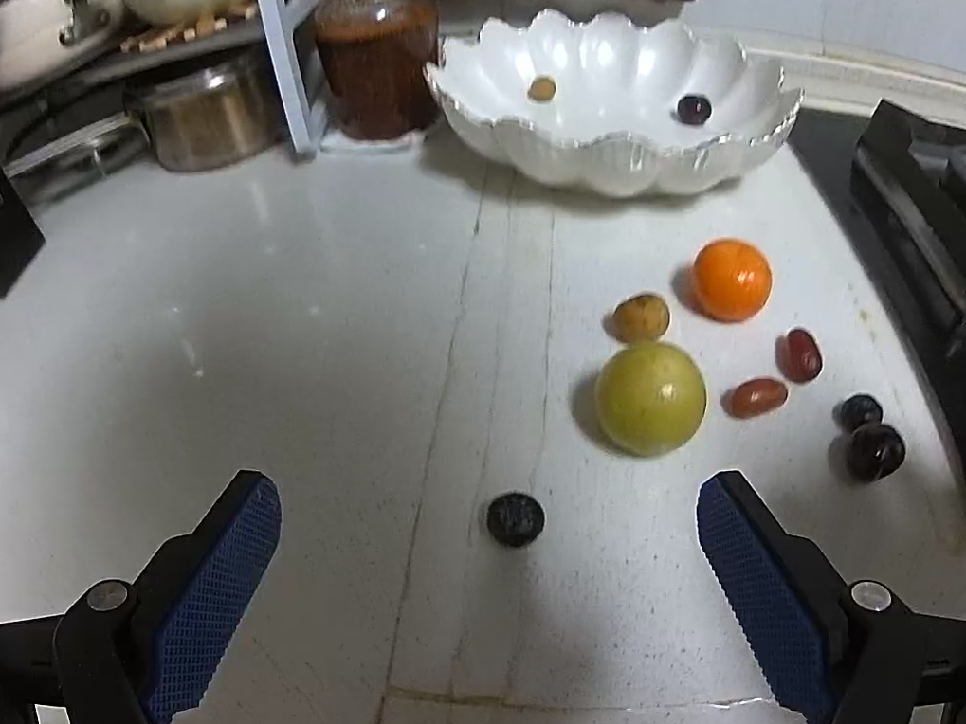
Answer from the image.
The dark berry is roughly 2 cm across.
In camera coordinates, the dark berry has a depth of 22 cm.
